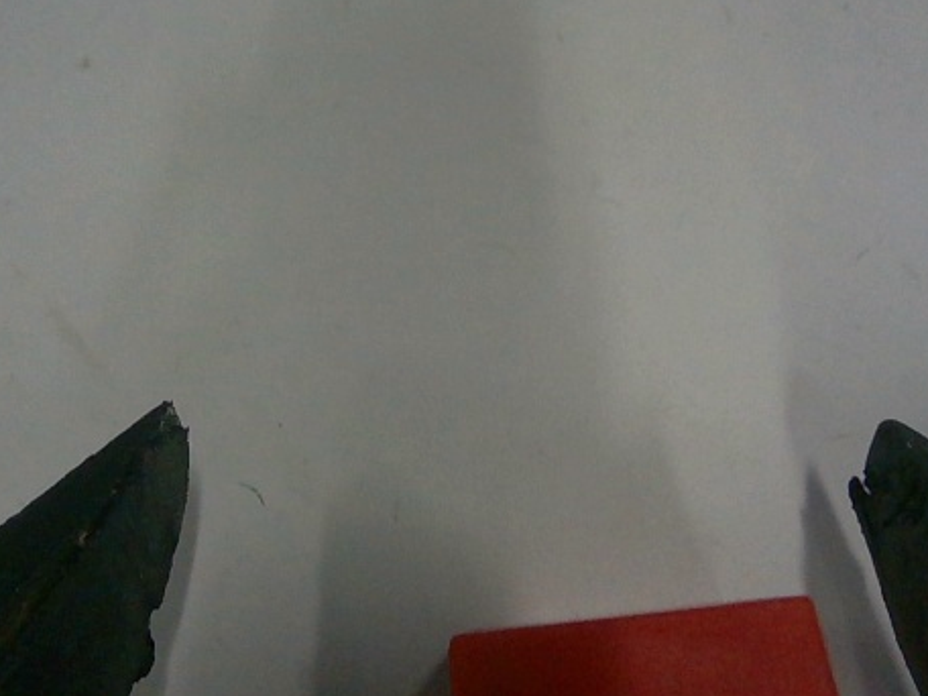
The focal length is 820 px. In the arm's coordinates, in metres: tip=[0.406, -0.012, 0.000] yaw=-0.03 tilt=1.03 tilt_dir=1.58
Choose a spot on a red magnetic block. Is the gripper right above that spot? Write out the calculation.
Red magnetic block: pixel (638, 664)
Spot straight below the gripper: (520, 475)
Error right in the image ≈ 0.011 m
Error up in the image ≈ -0.025 m
Image right, in the arm's axes = (cos(yaw), sin(yaw)) = (cos(-0.03), sin(-0.03)) = (1.000, -0.030)
Image up, in the arm's axes = (-sin(yaw), cos(yaw)) = (0.030, 1.000)
Move = error right × image right + error up × image up = 0.011 × (1.000, -0.030) + (-0.025) × (0.030, 1.000) = (0.010, -0.025) m
Goal = tip + move = (0.406, -0.012) + (0.010, -0.025) = (0.416, -0.037) m
Length of the move = √(0.010² + (-0.025)²) = 0.027 m
Lined up (within 0.02 m)? 0.027 ≥ 0.02, so no
